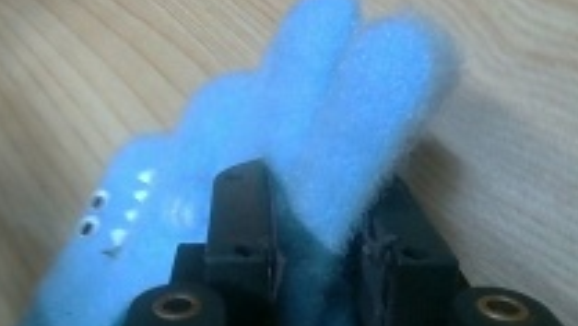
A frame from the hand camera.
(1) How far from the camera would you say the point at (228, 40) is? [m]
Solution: Maybe 0.167 m.
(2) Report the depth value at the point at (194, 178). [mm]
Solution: Maybe 116 mm.
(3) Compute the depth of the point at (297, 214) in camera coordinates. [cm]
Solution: Maybe 9.2 cm.
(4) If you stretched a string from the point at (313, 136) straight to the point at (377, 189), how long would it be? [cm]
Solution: That's roughly 1.3 cm.
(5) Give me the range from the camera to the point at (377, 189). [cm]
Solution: I'd estimate 9.1 cm.
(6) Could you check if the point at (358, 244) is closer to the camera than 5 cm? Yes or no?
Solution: no
